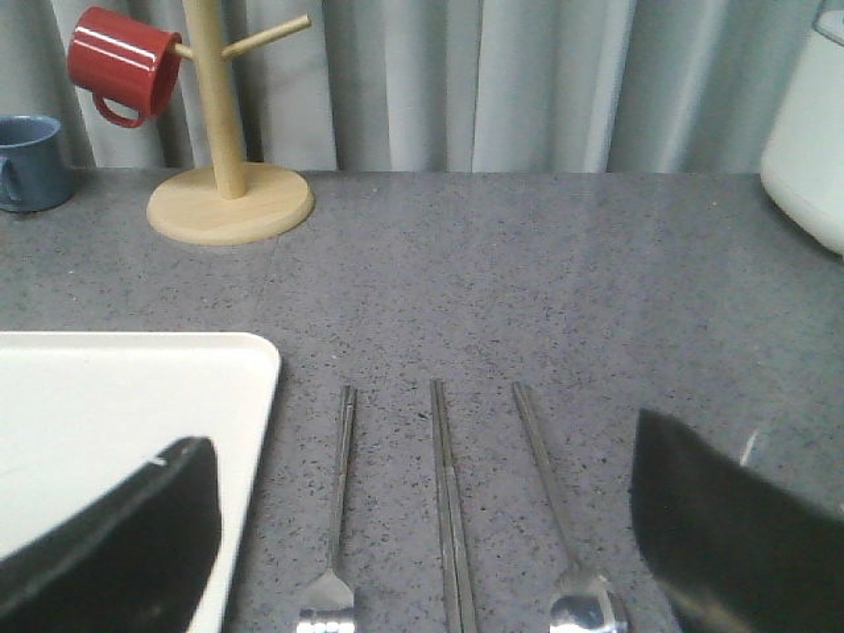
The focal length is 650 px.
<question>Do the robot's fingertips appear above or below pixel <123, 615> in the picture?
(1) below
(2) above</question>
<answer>(2)</answer>
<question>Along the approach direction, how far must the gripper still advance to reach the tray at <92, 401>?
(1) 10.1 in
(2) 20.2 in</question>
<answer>(1)</answer>
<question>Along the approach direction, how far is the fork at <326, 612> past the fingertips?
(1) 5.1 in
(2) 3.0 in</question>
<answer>(1)</answer>
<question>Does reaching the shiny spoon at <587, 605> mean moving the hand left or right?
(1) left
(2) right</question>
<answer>(2)</answer>
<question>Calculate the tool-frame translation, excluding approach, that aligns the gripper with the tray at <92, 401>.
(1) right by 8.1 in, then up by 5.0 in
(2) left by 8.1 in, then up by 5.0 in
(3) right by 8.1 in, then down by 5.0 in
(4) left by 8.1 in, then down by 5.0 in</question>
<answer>(4)</answer>
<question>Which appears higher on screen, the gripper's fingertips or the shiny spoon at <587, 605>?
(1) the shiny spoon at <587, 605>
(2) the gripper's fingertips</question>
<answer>(2)</answer>
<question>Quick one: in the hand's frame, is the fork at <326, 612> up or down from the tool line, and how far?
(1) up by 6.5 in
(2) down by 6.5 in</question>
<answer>(2)</answer>
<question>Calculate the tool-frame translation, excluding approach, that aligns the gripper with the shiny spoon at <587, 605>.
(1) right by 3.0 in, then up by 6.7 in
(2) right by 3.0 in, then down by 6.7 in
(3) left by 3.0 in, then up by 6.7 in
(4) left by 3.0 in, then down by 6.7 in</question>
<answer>(2)</answer>
